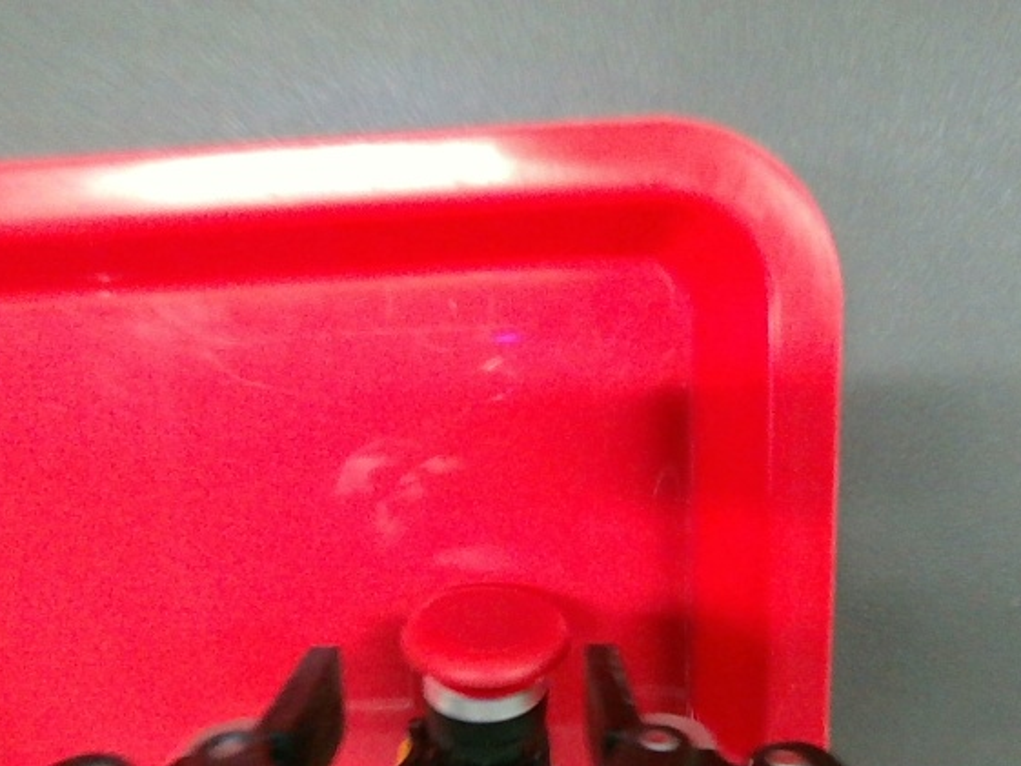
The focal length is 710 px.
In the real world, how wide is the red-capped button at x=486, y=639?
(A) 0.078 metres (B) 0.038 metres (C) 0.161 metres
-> B
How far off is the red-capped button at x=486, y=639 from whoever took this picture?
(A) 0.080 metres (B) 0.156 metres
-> B
